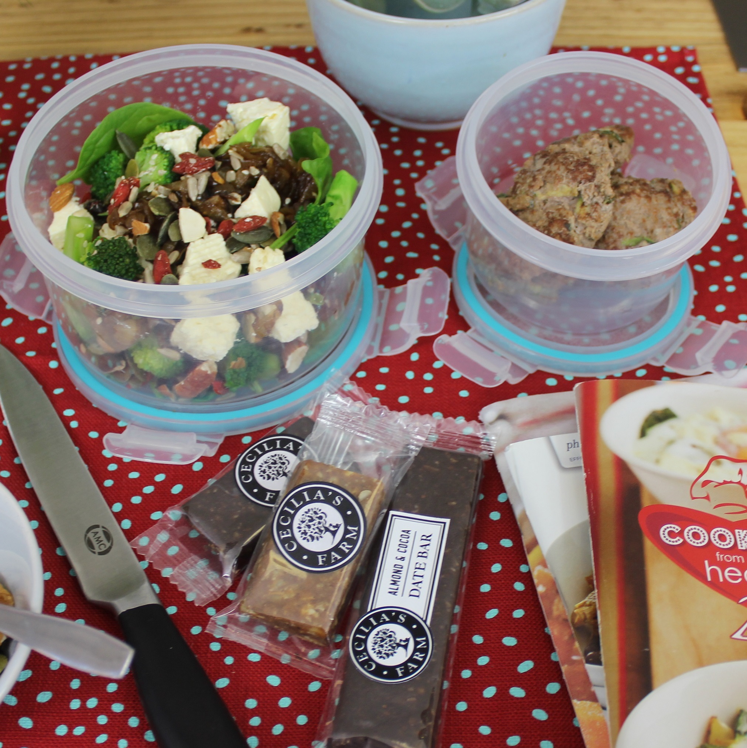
Q: Let me know whether the browned meatball at (568, 189) is farther from the camera than 20 cm. (yes/no)
A: Yes
Q: is the green vegetable in bowl at (122, 123) more distant from the lens than the sealed food packet at (321, 532)
(yes/no)
A: Yes
Q: The point at (740, 190) or the feta cheese cube at (206, 336): which one is farther away from the camera?
A: The point at (740, 190)
Q: The point at (643, 30) further away than the point at (442, 250)? (yes/no)
A: Yes
Q: i need the depth for the point at (679, 213)
A: 46.7 cm
Q: From the green vegetable in bowl at (122, 123), how far is the sealed food packet at (321, 532)?
A: 21.0 cm
